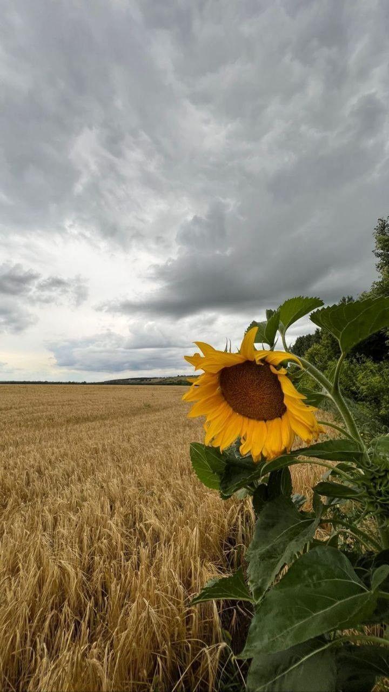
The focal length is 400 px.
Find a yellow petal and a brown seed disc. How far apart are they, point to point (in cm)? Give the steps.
Yellow petal: at (220, 361), depth: about 49.4 cm
Brown seed disc: at (253, 391), depth: about 49.9 cm
Gap across the image: about 5.6 cm
Depth gap = 49.9 - 49.4 = 0.5 cm
Distance = sqrt(gap across the image^2 + depth gap^2) = sqrt(5.6^2 + 0.5^2) = 5.6 cm
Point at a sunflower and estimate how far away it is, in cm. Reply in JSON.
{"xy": [249, 400], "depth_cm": 51.1}
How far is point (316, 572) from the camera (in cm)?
44.0
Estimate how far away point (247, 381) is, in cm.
50.0
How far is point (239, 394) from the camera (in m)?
0.509
